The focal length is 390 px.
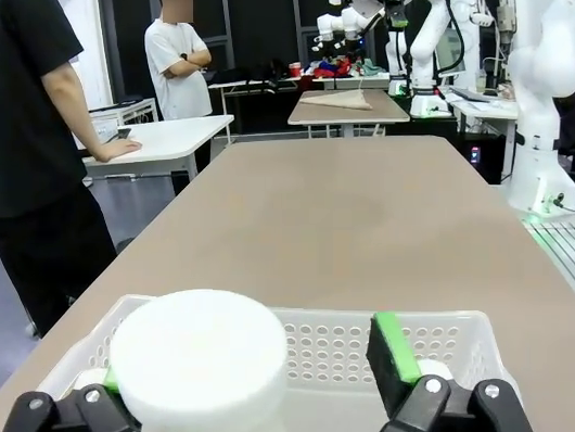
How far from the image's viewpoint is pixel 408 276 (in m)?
0.430

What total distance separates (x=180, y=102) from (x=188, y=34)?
476 mm

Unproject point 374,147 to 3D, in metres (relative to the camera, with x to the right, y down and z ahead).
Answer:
(0.216, -0.169, 0.940)

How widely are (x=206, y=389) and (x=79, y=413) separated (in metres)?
0.037

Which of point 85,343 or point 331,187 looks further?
point 331,187

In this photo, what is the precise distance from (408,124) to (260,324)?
2000 mm

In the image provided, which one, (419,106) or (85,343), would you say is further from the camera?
(419,106)

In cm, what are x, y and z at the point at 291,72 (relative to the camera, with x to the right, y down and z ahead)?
(5.3, -156.1, 407.7)

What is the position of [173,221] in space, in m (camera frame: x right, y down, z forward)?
(-0.186, 0.010, 0.619)

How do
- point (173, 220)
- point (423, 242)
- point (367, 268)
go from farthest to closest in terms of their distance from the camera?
point (173, 220)
point (423, 242)
point (367, 268)

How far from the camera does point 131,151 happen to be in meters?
1.154

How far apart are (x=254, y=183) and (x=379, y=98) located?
1.786 meters

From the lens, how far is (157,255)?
515mm

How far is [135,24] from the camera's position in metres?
4.709

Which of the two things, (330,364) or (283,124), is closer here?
(330,364)

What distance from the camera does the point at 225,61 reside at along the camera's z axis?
15.506ft

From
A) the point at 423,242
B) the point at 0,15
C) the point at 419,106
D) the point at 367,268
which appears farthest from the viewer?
the point at 419,106

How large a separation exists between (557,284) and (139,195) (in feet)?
11.073

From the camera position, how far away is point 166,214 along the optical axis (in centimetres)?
65.4

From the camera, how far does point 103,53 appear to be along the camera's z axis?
15.825 feet

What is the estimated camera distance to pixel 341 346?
270 mm

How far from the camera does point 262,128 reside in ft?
16.184

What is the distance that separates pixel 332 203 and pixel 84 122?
745 millimetres
